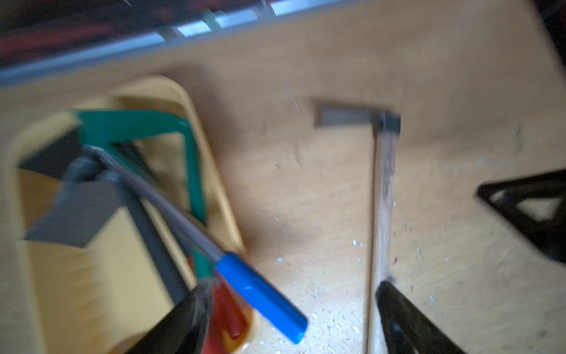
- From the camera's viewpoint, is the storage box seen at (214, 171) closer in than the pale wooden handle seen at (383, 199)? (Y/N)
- Y
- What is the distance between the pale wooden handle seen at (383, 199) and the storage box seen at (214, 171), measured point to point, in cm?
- 25.2 cm
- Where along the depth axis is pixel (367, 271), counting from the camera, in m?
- 0.299 m
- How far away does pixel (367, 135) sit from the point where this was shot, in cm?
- 32.6 cm
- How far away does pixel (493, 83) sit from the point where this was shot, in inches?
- 13.4 in
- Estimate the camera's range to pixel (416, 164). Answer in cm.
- 32.0 cm
